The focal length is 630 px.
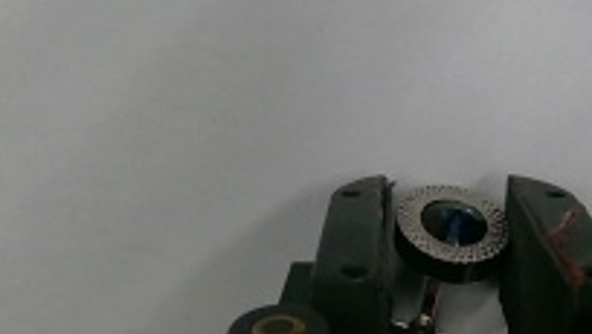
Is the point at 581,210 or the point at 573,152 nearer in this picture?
the point at 581,210

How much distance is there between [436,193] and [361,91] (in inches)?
0.87

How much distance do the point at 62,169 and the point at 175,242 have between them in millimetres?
23

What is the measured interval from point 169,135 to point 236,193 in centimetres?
1.5

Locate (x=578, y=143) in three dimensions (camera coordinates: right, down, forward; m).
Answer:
(0.048, -0.004, 0.103)

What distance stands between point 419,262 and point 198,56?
54 mm

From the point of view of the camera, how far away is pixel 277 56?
0.110 meters

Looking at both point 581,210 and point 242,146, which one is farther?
point 242,146

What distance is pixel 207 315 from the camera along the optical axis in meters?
0.114

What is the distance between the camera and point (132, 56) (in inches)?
4.49

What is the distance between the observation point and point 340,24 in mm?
108

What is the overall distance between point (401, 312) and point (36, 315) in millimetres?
66

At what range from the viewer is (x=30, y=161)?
11.8cm

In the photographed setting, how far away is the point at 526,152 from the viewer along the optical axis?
0.341 feet

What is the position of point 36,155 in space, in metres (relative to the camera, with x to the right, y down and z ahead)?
(-0.045, -0.002, 0.117)

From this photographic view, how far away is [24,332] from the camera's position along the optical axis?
119 millimetres

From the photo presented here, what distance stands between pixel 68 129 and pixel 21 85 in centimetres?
1.1

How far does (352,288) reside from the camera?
0.230 ft

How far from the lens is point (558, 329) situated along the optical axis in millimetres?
68

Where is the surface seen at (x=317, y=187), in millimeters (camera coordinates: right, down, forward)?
(4, 4, 110)

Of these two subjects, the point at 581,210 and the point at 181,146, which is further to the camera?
the point at 181,146
